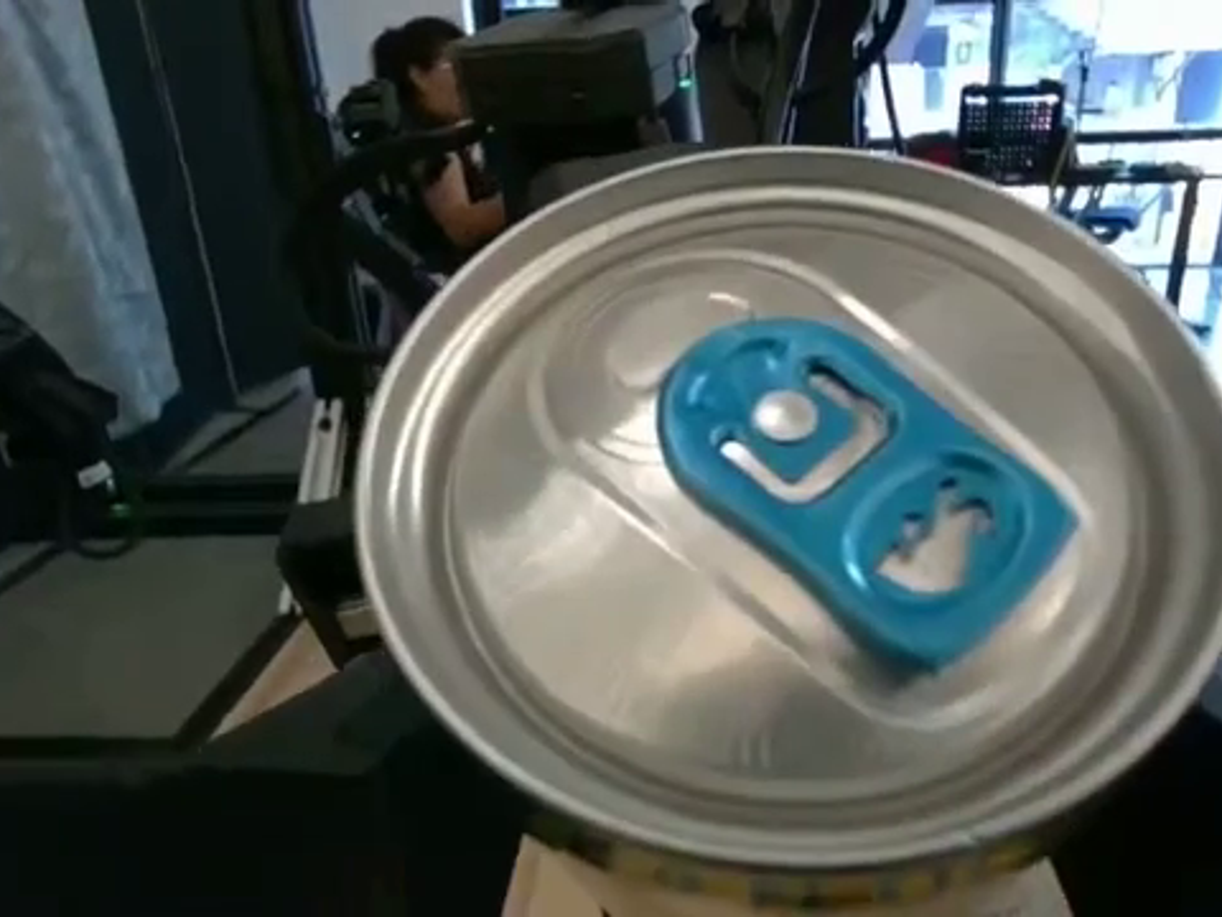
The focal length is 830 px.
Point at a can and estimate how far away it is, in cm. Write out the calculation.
Location: (803, 492)
Edge pixels: (513, 230), (1085, 803)
Apparent size = sqrt((1085 - 513)^2 + (803 - 230)^2) = 810 px
Actual size: about 6.5 cm
Distance = focal length * actual size / apparent size = 830 * 6.5 / 810 = 6.7 cm
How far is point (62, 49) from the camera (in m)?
2.078
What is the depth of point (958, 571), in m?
0.063
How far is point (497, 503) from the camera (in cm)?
6.8
